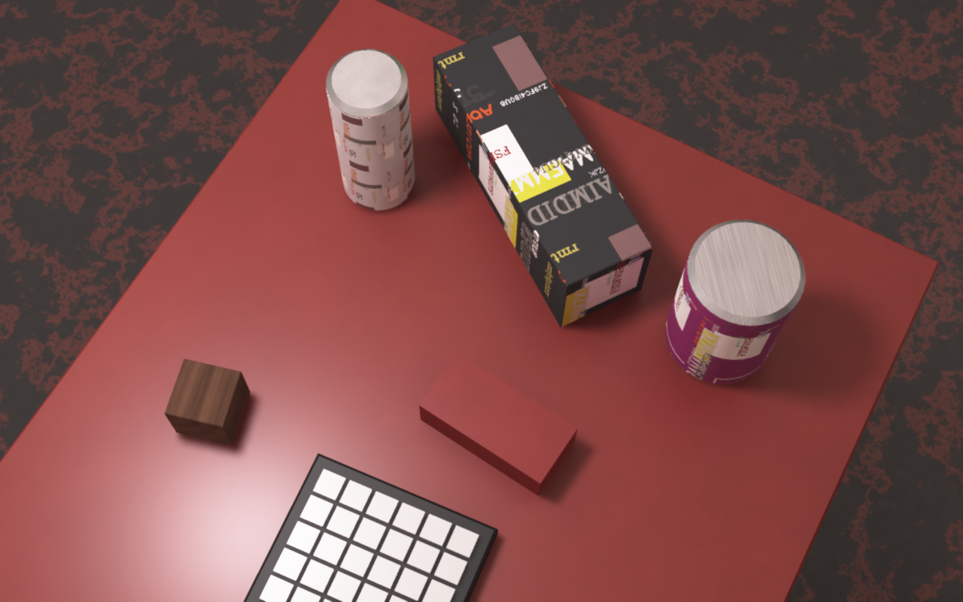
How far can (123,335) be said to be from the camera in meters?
0.908

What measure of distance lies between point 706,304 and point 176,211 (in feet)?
3.947

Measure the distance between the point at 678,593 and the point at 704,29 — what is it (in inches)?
51.95

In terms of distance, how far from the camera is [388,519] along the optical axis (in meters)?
0.837

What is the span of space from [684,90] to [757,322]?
119.8 cm

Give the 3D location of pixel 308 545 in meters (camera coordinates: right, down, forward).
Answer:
(-0.111, 0.156, 0.830)

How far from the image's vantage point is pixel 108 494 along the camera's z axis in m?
0.860

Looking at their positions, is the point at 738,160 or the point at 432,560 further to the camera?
the point at 738,160

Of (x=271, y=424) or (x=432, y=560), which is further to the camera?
(x=271, y=424)

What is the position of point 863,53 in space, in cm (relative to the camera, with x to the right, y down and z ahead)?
(58.2, -37.8, 197.4)

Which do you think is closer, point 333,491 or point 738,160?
point 333,491

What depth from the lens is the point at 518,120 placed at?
90.2cm

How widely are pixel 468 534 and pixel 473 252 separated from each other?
8.35 inches

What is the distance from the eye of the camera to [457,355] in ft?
2.860

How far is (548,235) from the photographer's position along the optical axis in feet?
2.836

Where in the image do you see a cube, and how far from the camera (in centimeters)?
[208,402], 84.6 centimeters

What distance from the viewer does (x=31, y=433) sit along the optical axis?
2.878 ft

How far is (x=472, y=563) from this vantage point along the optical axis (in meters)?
0.829
